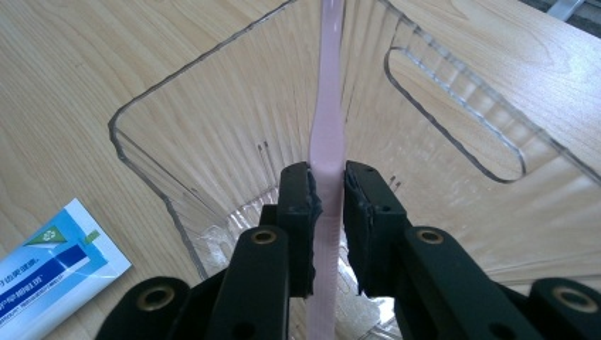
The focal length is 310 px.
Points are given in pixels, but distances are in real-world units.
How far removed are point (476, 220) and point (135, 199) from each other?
208mm

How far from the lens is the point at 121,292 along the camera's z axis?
17.1 centimetres

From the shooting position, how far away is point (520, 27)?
24.1cm

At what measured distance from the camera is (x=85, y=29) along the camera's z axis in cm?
26.3

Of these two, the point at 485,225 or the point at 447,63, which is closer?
the point at 485,225

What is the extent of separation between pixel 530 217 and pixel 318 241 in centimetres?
15.0

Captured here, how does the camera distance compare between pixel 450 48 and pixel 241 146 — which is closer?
pixel 241 146

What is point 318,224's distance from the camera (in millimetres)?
101

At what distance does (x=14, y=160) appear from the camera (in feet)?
0.691

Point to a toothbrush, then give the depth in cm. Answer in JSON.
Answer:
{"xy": [326, 106], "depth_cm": 9.6}

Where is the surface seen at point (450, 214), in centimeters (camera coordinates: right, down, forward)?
(8.9, 2.7, 18.2)

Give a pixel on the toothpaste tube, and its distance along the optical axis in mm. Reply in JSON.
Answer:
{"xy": [48, 276], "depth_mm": 159}

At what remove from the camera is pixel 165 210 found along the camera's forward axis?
19.0cm

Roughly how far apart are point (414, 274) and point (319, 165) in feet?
0.143

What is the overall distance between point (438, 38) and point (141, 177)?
24.0 cm

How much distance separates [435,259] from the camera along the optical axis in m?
0.062

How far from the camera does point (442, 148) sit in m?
0.200

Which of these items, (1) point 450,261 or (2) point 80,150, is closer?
(1) point 450,261

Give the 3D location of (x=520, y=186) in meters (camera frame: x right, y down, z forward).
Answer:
(0.135, 0.010, 0.187)

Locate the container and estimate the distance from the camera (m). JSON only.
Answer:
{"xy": [234, 106], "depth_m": 0.220}
